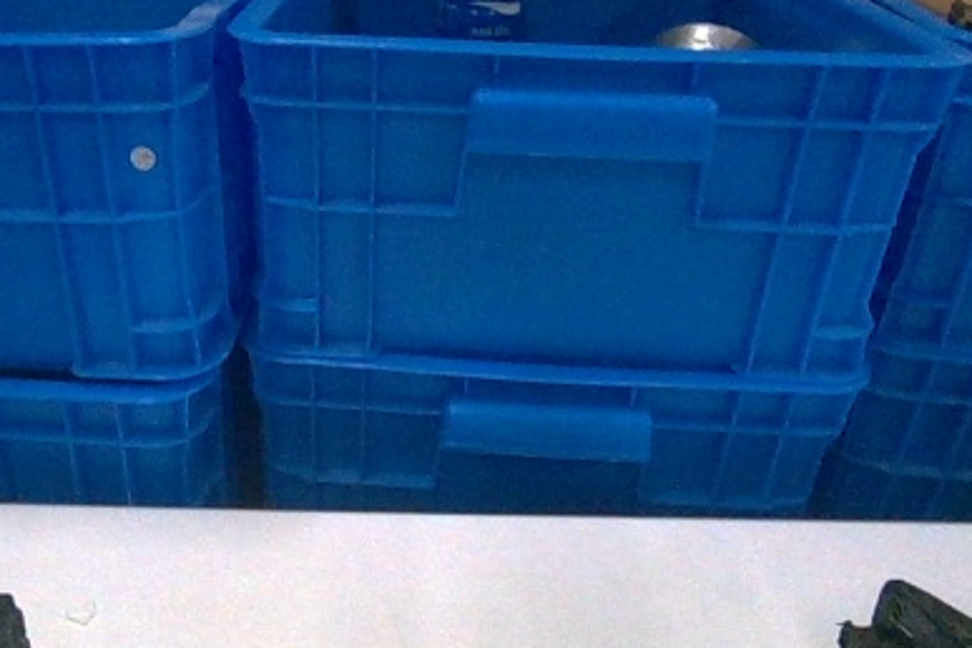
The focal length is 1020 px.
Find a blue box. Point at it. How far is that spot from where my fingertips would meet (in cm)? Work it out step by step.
Where the fingertips would meet: pixel (448, 610), depth ≈ 10.0 cm
Blue box: pixel (576, 197), depth ≈ 45.6 cm
Ahead = object depth − fingertip depth = 45.6 − 10.0 = 35.6 cm
Right of the fingertips ≈ 8.9 cm
Down from the fingertips ≈ -10.5 cm
Distance = √(ahead² + right² + down²) = √(35.6² + 8.9² + (-10.5)²) = 38.2 cm
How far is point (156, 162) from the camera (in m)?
0.428
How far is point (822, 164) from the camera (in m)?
0.444
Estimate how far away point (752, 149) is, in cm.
44.1
